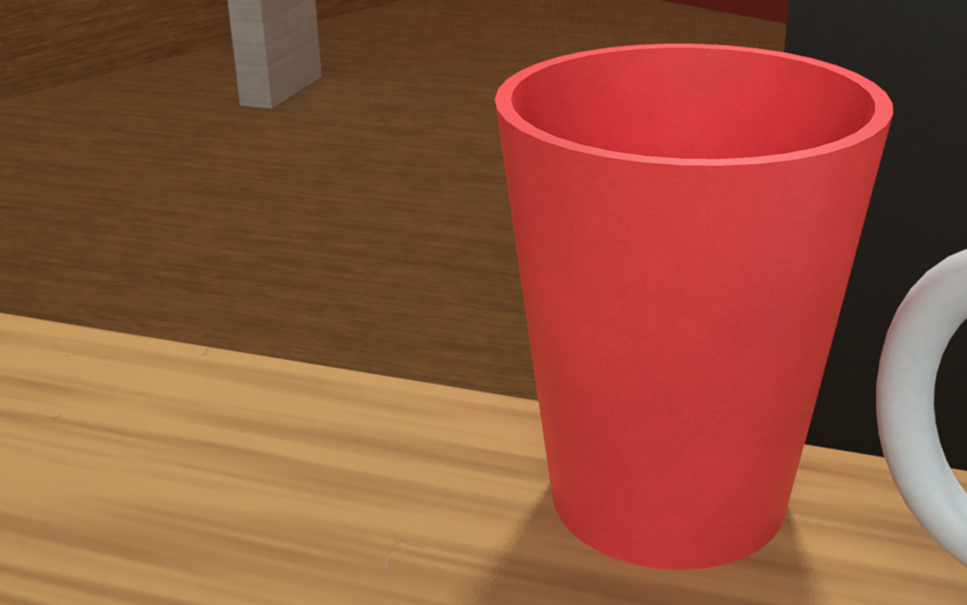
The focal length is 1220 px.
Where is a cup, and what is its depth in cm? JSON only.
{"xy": [684, 280], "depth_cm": 21.2}
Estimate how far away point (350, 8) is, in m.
4.121
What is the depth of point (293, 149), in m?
2.939
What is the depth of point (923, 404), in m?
0.216
